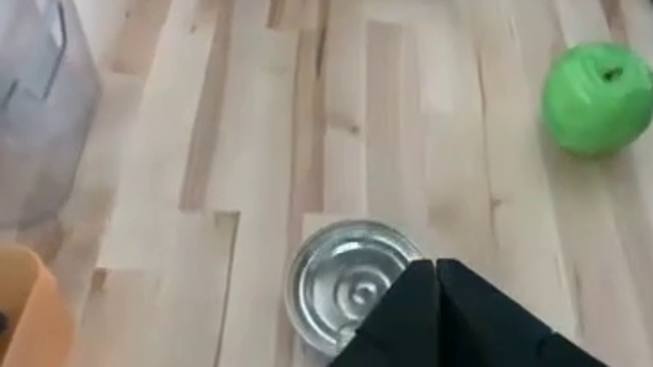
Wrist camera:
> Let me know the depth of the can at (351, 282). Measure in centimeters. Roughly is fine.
About 37 cm
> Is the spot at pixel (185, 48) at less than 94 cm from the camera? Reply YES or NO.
YES
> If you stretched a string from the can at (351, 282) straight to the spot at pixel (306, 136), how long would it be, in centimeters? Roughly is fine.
About 13 cm
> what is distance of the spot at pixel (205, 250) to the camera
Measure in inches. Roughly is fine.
About 15 in
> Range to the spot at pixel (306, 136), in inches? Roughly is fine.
About 17 in
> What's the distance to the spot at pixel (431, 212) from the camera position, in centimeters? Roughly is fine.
About 40 cm
